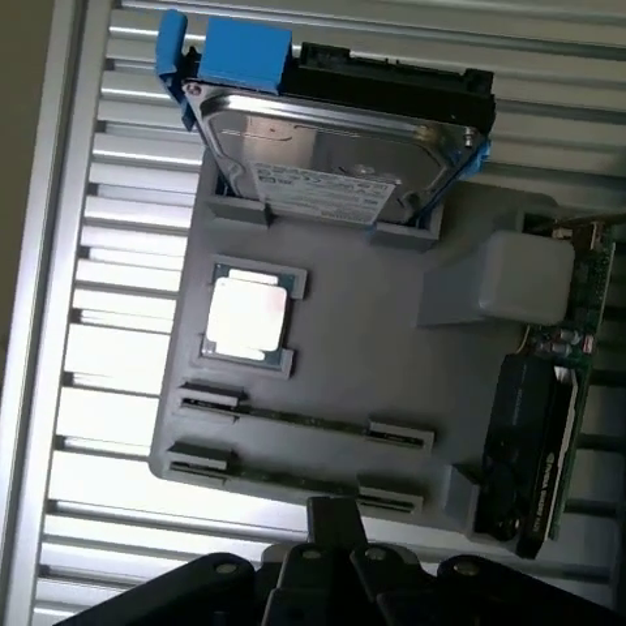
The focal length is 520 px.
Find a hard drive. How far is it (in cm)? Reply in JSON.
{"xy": [322, 133], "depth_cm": 17.3}
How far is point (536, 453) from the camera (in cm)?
23.3
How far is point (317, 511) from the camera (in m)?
0.138
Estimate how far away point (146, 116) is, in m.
0.323
